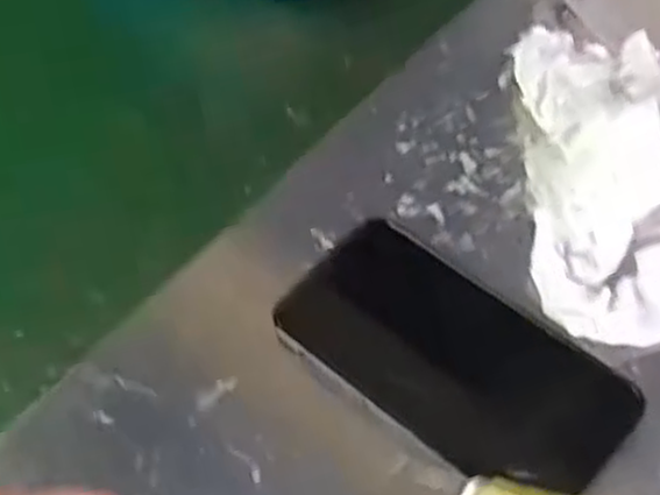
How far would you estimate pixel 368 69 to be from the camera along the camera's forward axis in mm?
531

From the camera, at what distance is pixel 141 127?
539 mm

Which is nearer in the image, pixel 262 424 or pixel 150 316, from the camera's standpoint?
pixel 262 424

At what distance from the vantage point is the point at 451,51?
48.9cm

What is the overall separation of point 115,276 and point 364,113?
15.0cm

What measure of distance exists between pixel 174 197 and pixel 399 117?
0.419 feet

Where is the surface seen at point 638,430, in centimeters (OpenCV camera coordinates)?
(12.2, 7.2, 35.5)

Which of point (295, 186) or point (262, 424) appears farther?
point (295, 186)

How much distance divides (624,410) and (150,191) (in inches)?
10.80

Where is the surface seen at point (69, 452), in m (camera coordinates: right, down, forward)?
(-0.108, 0.085, 0.381)

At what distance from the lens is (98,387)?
39.7 centimetres

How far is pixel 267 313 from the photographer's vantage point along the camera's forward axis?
1.322 feet

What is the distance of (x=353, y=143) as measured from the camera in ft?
1.52

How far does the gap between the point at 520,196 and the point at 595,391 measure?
0.344ft

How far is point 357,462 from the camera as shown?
1.184ft

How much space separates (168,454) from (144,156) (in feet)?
0.67

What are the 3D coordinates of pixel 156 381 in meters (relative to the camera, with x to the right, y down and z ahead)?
(-0.074, 0.058, 0.395)

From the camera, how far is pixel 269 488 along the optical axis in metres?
0.36

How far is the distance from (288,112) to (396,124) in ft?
0.28

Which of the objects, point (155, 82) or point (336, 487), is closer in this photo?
point (336, 487)

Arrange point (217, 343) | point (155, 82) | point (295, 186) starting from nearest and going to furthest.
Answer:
1. point (217, 343)
2. point (295, 186)
3. point (155, 82)

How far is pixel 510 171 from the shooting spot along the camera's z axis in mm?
437

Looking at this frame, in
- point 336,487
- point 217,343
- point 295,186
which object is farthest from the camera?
point 295,186
